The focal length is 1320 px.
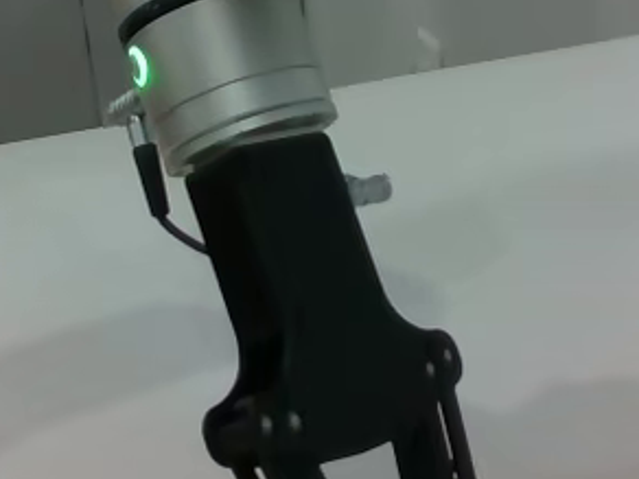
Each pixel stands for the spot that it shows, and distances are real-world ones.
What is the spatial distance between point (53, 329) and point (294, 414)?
0.730 feet

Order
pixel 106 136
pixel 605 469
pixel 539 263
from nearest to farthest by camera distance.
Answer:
1. pixel 605 469
2. pixel 539 263
3. pixel 106 136

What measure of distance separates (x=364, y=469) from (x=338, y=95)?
0.324m

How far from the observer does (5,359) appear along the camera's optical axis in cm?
54.7

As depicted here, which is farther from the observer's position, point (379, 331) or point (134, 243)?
point (134, 243)

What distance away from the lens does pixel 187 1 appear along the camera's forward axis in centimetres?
37.8

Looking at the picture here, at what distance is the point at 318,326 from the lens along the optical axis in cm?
38.0

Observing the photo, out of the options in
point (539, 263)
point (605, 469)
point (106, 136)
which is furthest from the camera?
point (106, 136)

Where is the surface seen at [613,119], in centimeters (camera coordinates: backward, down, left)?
(-72.4, -6.5, -15.9)

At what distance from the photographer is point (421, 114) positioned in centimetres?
73.8

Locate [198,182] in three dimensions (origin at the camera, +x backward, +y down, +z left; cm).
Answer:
(-39.0, -1.7, 3.6)

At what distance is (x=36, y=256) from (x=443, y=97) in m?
0.261

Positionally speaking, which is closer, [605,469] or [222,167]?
[222,167]

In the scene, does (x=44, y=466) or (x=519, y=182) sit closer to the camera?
(x=44, y=466)

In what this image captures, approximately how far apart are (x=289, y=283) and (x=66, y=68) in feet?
5.533

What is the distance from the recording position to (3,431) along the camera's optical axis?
19.90 inches

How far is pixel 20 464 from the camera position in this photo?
1.608 ft

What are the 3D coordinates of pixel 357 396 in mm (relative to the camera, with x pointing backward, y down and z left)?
(-381, 45, -11)

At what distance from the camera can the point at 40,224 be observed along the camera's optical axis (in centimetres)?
64.6

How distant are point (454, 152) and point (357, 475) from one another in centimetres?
25.8

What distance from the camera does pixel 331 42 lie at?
2.084 meters

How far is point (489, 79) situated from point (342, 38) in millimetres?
1283

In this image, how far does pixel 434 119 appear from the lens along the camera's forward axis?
2.401ft
